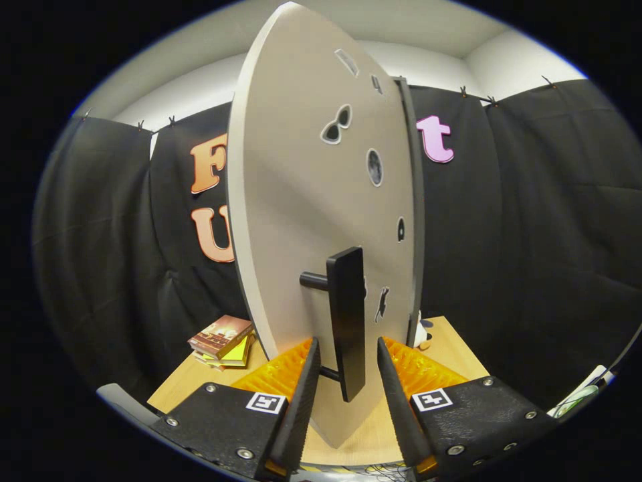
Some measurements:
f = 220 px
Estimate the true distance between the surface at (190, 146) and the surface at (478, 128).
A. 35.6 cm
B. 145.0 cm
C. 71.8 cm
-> B
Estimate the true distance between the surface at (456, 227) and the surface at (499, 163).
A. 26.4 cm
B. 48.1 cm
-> B
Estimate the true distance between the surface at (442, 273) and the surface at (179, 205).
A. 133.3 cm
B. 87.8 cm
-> A
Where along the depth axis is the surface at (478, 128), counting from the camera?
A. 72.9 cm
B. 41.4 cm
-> A
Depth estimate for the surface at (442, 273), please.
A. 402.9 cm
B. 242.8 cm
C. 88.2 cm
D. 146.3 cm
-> C
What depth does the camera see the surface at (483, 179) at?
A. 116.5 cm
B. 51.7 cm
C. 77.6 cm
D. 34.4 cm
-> C
